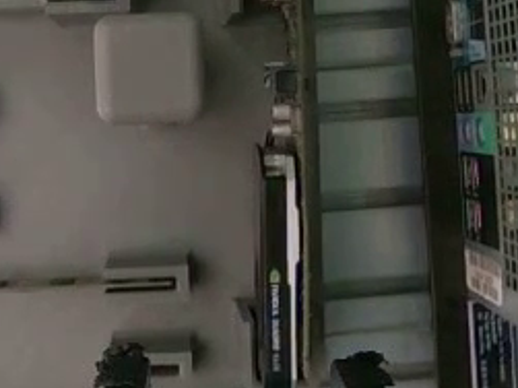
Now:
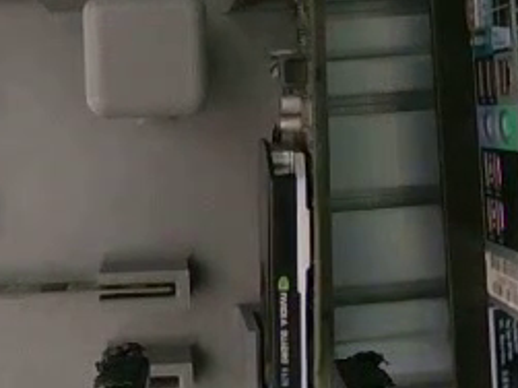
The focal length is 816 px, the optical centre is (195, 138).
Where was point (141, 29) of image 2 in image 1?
[145, 46]
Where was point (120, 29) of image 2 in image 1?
[127, 46]
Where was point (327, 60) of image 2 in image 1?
[317, 70]
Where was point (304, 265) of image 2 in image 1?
[293, 259]
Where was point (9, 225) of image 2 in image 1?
[21, 224]
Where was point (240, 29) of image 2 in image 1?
[236, 42]
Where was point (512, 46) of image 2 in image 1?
[487, 58]
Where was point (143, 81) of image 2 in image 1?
[147, 92]
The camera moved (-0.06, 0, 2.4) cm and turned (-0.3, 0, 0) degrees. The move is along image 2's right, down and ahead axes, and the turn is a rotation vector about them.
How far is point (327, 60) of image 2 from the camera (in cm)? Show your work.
In image 1: (317, 70)
Lens distortion: small
Corrected for the turn = (317, 70) rotated by (0.3, 0, 0) degrees = (317, 66)
Parallax in x = 317 - 327 = -10 px
Pixels from centre = 317 - 195 = 122 px
Depth = (focal length * move right - pixels from centre * move ahead) / parallax = (816 * (-0.06) - 122 * 2.4) / (-10) = (-48.96 - 292.8) / (-10) = -341.76 / (-10) = 34.2 cm
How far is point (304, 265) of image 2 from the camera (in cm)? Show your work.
In image 1: (293, 259)
Lens distortion: small
Corrected for the turn = (293, 259) rotated by (0.3, 0, 0) degrees = (293, 255)
Parallax in x = 293 - 304 = -11 px
Pixels from centre = 293 - 195 = 98 px
Depth = (focal length * move right - pixels from centre * move ahead) / parallax = (816 * (-0.06) - 98 * 2.4) / (-11) = (-48.96 - 235.2) / (-11) = -284.16 / (-11) = 25.8 cm
